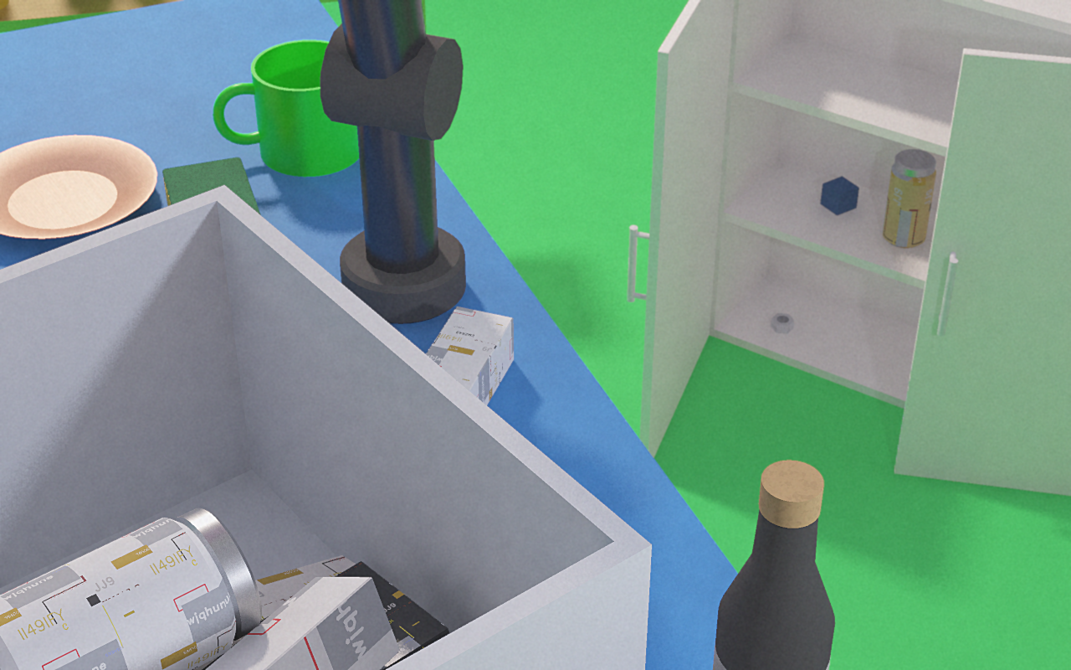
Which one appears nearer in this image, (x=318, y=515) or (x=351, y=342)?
(x=351, y=342)

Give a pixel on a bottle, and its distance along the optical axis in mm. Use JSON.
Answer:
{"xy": [779, 583], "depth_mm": 865}

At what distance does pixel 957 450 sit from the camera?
8.371ft

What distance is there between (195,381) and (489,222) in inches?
80.15

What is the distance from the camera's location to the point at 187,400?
44.38 inches

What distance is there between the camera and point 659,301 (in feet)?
7.991

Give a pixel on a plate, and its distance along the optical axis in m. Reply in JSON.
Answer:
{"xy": [71, 185], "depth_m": 1.479}

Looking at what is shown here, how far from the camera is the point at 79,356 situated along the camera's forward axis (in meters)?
1.055

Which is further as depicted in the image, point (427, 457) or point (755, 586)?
point (427, 457)

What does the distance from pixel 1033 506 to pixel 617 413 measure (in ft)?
4.839

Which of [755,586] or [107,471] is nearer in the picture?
[755,586]

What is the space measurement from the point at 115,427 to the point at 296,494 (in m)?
0.125

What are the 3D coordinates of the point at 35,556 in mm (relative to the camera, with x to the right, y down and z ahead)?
(-317, 140, 1110)

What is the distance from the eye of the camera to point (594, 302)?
9.668 ft

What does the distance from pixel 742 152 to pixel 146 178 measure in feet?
4.629

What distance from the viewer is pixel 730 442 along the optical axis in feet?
8.729

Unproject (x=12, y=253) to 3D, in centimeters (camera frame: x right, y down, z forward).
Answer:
(-41.9, -6.5, 140.6)

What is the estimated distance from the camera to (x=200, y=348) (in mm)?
1112

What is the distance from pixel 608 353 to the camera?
283.5cm
